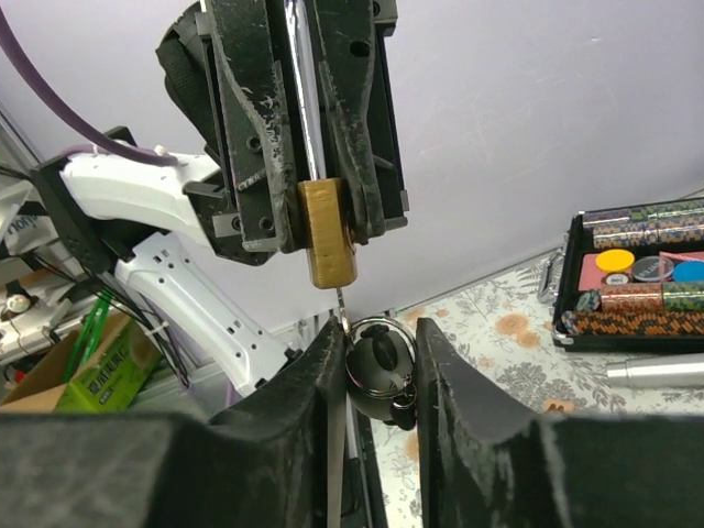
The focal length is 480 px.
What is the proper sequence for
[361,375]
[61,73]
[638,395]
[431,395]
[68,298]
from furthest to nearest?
[68,298]
[61,73]
[638,395]
[361,375]
[431,395]

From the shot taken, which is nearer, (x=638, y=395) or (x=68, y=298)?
(x=638, y=395)

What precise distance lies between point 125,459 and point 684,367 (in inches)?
22.23

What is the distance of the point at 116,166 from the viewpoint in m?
0.41

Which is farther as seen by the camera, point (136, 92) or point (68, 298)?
point (68, 298)

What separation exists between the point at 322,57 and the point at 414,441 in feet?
1.62

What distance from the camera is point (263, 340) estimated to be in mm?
523

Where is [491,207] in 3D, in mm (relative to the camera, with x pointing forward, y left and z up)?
(804, -240, 97)

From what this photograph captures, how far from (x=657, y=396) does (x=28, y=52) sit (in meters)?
0.86

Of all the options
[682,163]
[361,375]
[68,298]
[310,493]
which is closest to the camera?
[310,493]

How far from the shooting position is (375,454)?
56.6 centimetres

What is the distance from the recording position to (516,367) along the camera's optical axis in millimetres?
587

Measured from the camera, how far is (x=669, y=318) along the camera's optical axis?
0.51 m

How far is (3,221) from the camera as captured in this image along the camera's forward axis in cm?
66.6

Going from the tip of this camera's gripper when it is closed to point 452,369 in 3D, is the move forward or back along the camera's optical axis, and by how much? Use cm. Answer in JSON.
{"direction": "back", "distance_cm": 5.1}

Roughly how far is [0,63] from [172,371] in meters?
0.54

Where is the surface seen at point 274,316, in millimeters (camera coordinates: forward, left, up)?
(875, 139, -95)

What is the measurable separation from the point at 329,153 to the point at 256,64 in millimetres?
48

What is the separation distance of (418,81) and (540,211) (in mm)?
314

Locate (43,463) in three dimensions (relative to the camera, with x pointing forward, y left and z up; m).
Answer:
(0.033, 0.021, -0.014)

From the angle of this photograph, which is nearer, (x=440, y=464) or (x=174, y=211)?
(x=440, y=464)

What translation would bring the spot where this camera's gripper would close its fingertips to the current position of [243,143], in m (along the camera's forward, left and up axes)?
(0.030, 0.049, 0.064)

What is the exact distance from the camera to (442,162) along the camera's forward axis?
759 millimetres

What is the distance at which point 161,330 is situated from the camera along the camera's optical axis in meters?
0.83

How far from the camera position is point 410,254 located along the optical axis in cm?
83.5

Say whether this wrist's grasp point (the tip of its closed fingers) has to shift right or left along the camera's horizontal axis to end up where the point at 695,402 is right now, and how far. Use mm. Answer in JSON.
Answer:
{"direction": "right", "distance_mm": 341}

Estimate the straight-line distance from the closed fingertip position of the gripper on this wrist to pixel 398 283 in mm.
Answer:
716
